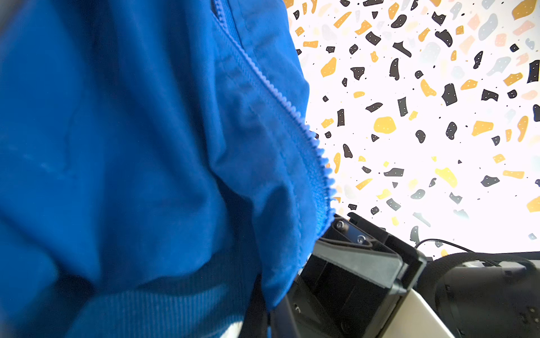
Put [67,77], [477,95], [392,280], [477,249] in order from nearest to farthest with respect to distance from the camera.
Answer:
[67,77] < [392,280] < [477,95] < [477,249]

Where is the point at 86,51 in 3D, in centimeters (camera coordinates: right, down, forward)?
(-6.0, -3.9, 6.3)

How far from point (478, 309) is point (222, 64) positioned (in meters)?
0.227

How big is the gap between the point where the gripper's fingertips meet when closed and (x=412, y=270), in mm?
109

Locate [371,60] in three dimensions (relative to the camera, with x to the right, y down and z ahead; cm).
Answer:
(33.2, -35.0, 60.1)

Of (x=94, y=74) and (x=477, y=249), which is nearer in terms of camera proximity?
(x=94, y=74)

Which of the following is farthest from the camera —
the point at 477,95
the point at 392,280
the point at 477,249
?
the point at 477,249

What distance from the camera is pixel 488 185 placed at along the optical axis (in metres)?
0.576

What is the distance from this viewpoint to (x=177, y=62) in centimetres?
6.8

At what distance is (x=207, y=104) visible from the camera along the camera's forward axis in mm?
70

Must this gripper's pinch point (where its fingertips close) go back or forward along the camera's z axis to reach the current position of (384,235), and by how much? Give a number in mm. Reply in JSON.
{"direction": "forward", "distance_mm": 57}

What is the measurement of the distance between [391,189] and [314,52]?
1.648ft

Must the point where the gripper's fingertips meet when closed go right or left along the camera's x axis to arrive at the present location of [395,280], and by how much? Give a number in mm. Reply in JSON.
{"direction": "right", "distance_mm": 86}

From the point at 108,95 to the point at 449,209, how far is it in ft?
2.776

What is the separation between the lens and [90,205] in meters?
0.061

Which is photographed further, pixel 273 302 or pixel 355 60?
pixel 355 60

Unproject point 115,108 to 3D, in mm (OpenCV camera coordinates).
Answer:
(-52, -22, 65)

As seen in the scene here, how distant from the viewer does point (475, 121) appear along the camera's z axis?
1.856 ft

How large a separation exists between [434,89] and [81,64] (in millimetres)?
801

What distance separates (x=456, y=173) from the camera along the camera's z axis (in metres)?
0.591

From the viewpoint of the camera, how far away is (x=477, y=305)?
13.9cm

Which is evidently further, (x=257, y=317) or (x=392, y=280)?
(x=392, y=280)

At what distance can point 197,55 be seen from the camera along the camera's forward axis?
6.7 centimetres

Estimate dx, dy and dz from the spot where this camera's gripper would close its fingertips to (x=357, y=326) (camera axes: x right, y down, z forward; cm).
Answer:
(6.4, 4.5, 3.7)

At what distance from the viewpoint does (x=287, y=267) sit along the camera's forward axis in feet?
0.236

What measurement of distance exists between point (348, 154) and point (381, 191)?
16.2cm
